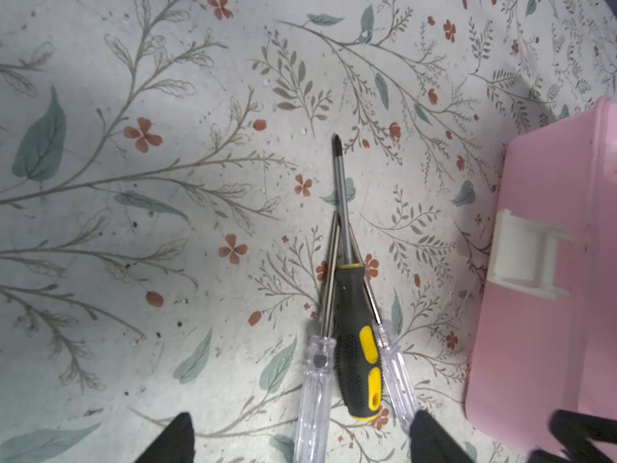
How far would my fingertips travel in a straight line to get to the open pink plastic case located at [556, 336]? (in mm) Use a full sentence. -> Distance from the claw tips to the open pink plastic case located at [556, 336] is estimated at 204 mm.
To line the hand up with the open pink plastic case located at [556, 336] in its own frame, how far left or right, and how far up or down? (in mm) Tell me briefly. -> Go 175 mm to the right and 47 mm down.
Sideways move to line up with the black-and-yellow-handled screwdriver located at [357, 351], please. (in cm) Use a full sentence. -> In the left-right direction, the black-and-yellow-handled screwdriver located at [357, 351] is displaced from the claw by 3.3 cm to the right.
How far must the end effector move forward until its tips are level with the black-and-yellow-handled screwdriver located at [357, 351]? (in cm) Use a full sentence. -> Projected onto the approach axis, the distance from the fingertips to the black-and-yellow-handled screwdriver located at [357, 351] comes to 6.6 cm.
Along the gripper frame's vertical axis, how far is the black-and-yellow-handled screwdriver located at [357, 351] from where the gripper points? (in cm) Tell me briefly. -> Move 3.1 cm down.
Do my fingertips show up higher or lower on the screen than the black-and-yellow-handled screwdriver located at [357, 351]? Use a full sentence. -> In the photo, the fingertips appear lower than the black-and-yellow-handled screwdriver located at [357, 351].
